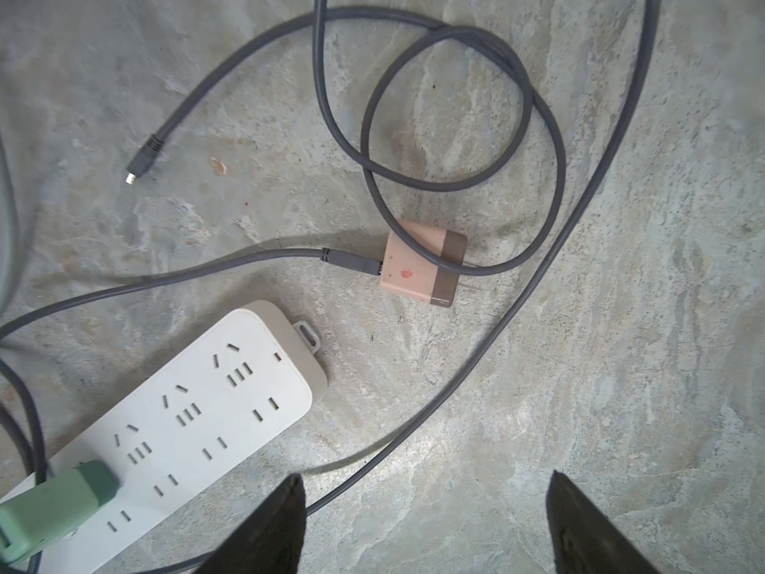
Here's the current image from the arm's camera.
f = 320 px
Splitting the photo down the middle, which half would be wrong to throw away if the green adapter at (48, 511) is needed, left or right?
Options: right | left
left

Measuring horizontal pixel position from the image's left edge, is the white power strip at (245, 381) nearer to that edge than the green adapter at (48, 511)?
Options: yes | no
no

If you rotated this photo by 180 degrees, would the green adapter at (48, 511) be the higher of the two, compared with the white power strip at (245, 381)?
Options: no | yes
yes

